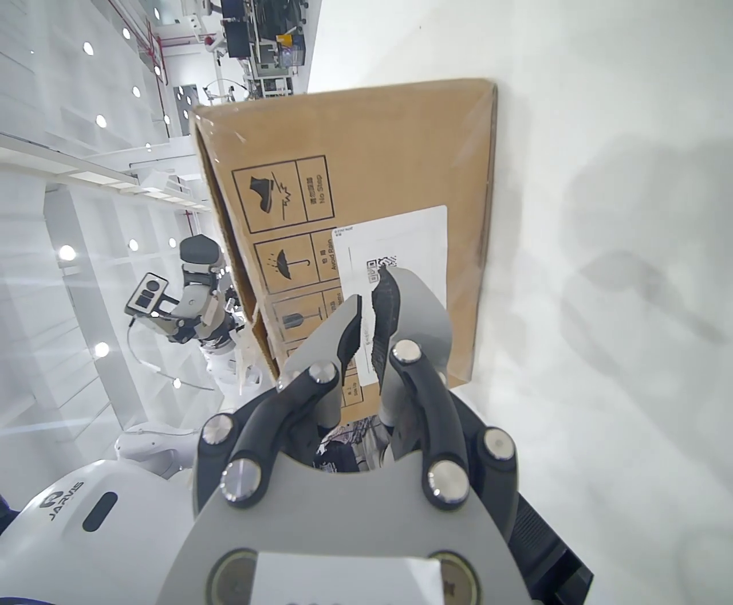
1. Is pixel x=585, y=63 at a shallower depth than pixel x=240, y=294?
Yes
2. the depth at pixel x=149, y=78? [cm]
499.0
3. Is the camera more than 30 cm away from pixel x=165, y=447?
Yes
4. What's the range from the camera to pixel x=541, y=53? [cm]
11.5
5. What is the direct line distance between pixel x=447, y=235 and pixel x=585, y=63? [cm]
10.4
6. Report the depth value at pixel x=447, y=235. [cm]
18.0
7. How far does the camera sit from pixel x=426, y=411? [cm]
6.9
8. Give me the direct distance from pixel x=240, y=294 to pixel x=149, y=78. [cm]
765.4
